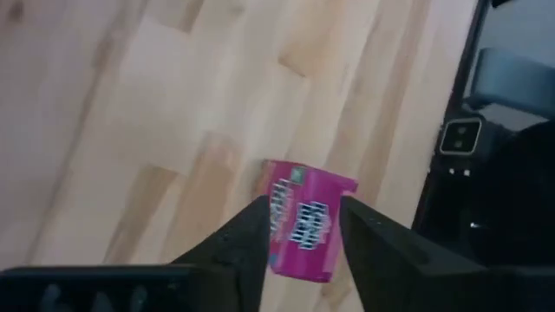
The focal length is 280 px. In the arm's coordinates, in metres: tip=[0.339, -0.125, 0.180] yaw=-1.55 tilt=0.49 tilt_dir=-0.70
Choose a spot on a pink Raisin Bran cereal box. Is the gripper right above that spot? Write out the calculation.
Pink Raisin Bran cereal box: at (305, 190)
Spot straight below the gripper: (231, 180)
Gap right in the image ~ 0.028 m
Gap up in the image ~ -0.001 m
Image right, in the arm's axes = (cos(yaw), sin(yaw)) = (cos(-1.55), sin(-1.55)) = (0.021, -1.000)
Image up, in the arm's axes = (-sin(yaw), cos(yaw)) = (1.000, 0.021)
Move = gap right * image right + gap up * image up = 0.028 * (0.021, -1.000) + (-0.001) * (1.000, 0.021) = (0.000, -0.028) m
Goal = tip + move = (0.339, -0.125) + (0.000, -0.028) = (0.339, -0.153) m
Length of the move = sqrt(0.000**2 + (-0.028)**2) = 0.028 m
Lined up (within 0.02 m)? 0.028 >= 0.02, so no
